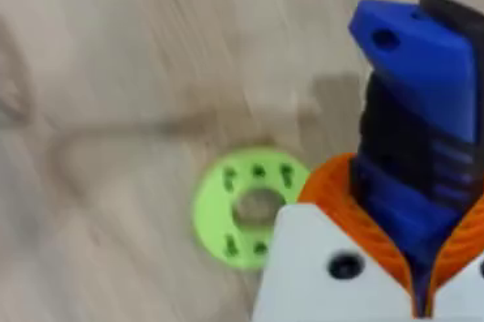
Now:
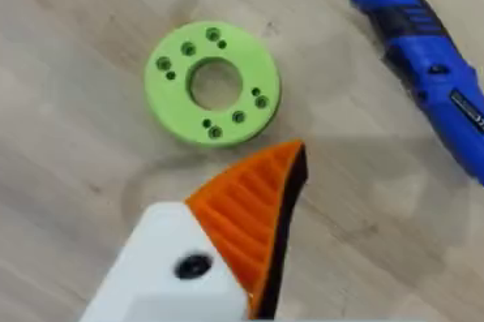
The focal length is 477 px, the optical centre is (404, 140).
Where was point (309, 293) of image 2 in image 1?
out of view
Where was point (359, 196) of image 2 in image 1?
out of view
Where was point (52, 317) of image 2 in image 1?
out of view
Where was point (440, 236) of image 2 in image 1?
out of view
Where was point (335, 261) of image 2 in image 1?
out of view
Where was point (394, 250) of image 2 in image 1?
out of view
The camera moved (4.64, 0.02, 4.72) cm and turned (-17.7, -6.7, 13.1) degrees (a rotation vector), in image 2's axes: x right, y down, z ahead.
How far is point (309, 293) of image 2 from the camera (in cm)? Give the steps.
In image 1: out of view, so can't triangulate
Depth by eye ≈ 42.2 cm
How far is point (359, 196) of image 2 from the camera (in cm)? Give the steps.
In image 1: out of view, so can't triangulate
Depth by eye ≈ 40.4 cm
